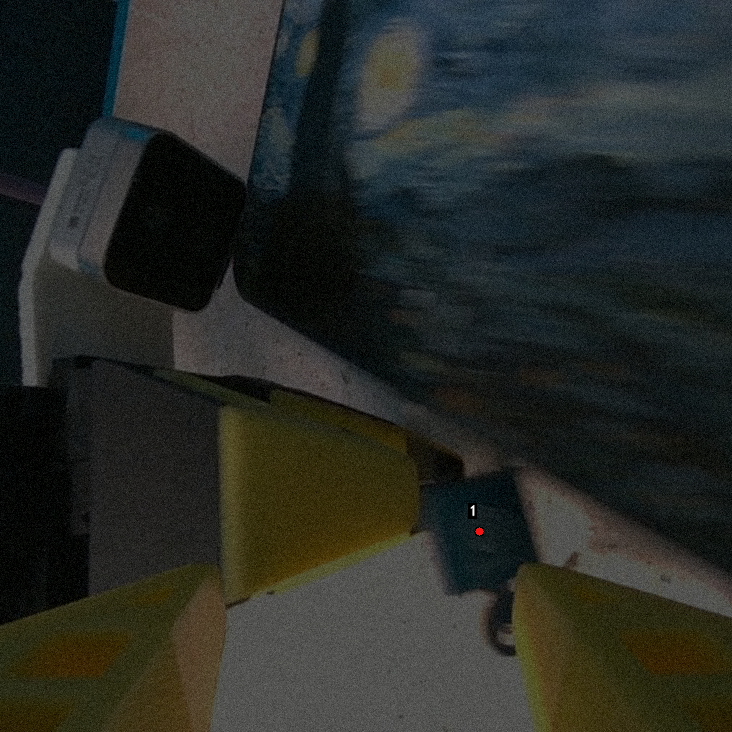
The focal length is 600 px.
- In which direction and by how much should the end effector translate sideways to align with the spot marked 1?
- The horizontal offset in the image from the tool tip to the spot marked 1 is 0.027 meters to the right.
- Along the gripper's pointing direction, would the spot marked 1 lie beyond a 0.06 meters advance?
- no
